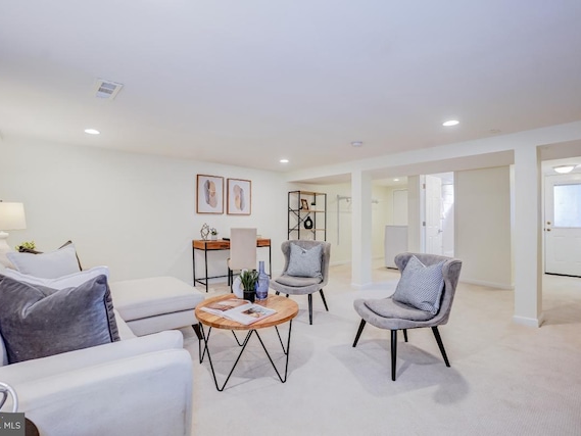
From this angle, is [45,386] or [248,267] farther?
[248,267]

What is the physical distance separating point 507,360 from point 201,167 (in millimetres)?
4584

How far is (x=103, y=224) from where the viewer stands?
4.19 metres

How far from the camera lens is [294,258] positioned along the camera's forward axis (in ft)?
12.6

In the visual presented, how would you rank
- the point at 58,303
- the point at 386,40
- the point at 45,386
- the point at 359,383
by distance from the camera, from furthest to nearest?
the point at 359,383 → the point at 386,40 → the point at 58,303 → the point at 45,386

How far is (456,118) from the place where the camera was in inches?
117

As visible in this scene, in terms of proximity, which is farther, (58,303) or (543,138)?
(543,138)

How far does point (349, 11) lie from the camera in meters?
1.45

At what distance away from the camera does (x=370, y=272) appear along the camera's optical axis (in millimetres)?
5206

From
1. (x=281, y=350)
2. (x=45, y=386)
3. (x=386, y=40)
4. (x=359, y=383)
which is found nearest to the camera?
(x=45, y=386)

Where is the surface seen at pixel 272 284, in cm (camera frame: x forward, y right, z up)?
(352, -21, -75)

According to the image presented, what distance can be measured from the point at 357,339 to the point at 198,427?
4.90 feet

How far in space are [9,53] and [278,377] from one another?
262 centimetres

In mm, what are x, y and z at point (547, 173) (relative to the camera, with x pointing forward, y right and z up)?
(6282, 5061, 885)

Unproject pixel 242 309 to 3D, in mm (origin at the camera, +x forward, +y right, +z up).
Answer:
(2251, -353, -670)

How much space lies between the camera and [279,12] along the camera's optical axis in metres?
1.44

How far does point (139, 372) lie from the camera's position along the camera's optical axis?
3.67 ft

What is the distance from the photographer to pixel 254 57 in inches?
72.4

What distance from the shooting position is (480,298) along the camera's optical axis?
4.40m

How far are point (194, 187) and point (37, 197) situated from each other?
2.06 meters

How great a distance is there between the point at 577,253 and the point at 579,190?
3.95 feet

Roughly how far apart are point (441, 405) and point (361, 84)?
84.8 inches

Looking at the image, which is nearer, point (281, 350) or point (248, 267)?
point (281, 350)
